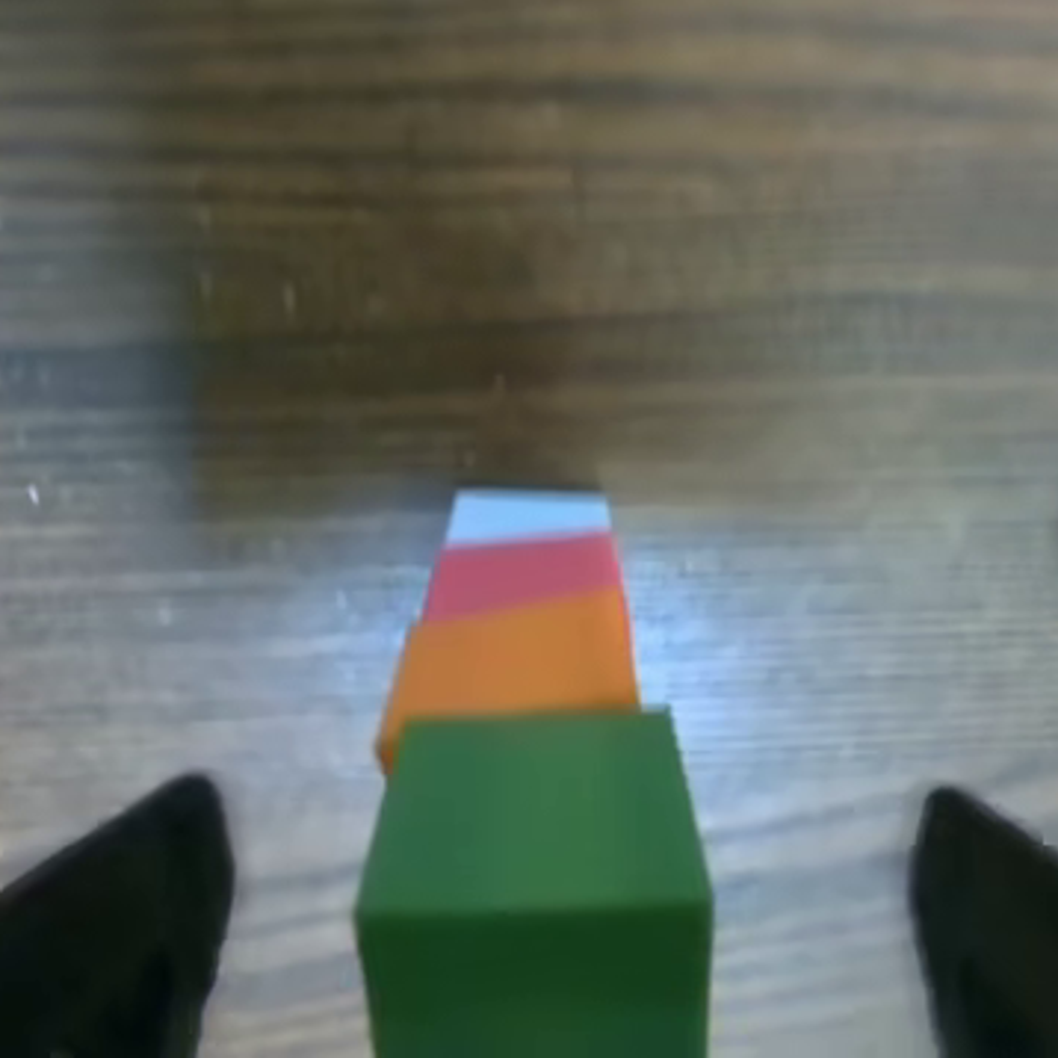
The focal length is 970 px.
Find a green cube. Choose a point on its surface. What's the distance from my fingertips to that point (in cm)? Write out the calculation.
Where the fingertips would meet: pixel (569, 833), depth ≈ 9.9 cm
Green cube: pixel (533, 914), depth ≈ 6.6 cm
Ahead = object depth - fingertip depth = 6.6 - 9.9 = -3.3 cm
Right of the fingertips ≈ -0.3 cm
Down from the fingertips ≈ -0.5 cm
Total distance = √(ahead² + right² + down²) = √((-3.3)² + (-0.3)² + (-0.5)²) = 3.4 cm
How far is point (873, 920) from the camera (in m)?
0.20
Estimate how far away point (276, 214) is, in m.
0.15
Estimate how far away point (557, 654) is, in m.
0.10
